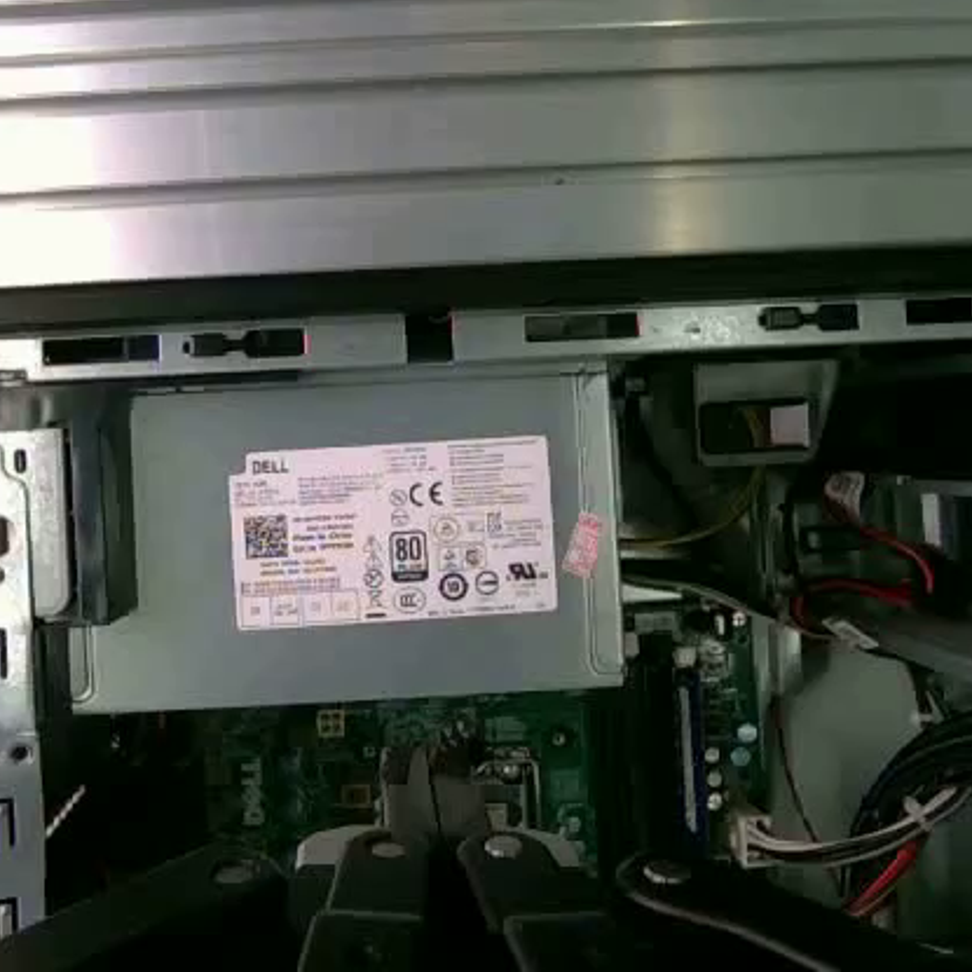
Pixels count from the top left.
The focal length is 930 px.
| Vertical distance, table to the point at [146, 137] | 0 cm |
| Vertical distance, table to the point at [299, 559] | 15 cm |
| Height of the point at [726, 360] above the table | 16 cm |
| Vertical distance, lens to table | 38 cm |
